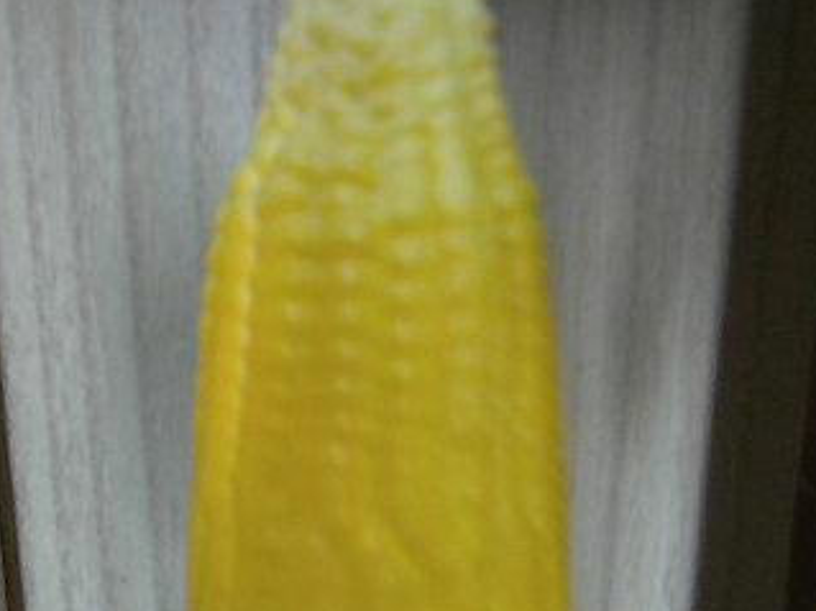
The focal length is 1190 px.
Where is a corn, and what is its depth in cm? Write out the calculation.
Location: (379, 591)
Endpoints: (195, 449), (564, 449)
Span in pixels = 564 - 195 = 369 px
Real span ≈ 4.8 cm
Distance from the camera = focal length × real span / span in pixels = 1190 × 4.8 / 369 = 15.5 cm
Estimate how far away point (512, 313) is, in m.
0.15
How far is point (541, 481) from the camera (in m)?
0.15
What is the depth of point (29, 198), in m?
0.17
